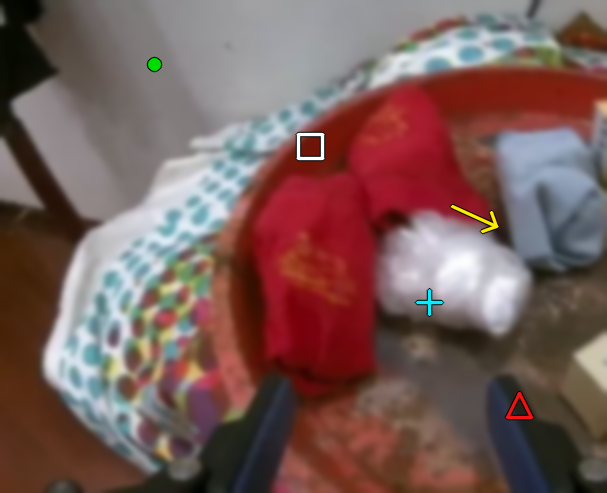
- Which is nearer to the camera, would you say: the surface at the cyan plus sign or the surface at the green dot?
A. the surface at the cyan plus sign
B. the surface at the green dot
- A. the surface at the cyan plus sign
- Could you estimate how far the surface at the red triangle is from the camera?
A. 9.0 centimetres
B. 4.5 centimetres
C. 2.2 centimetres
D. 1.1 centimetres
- A. 9.0 centimetres
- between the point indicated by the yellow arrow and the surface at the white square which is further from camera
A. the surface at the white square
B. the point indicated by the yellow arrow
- A. the surface at the white square
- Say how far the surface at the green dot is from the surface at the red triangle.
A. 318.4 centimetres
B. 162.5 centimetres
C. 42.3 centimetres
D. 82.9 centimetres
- D. 82.9 centimetres
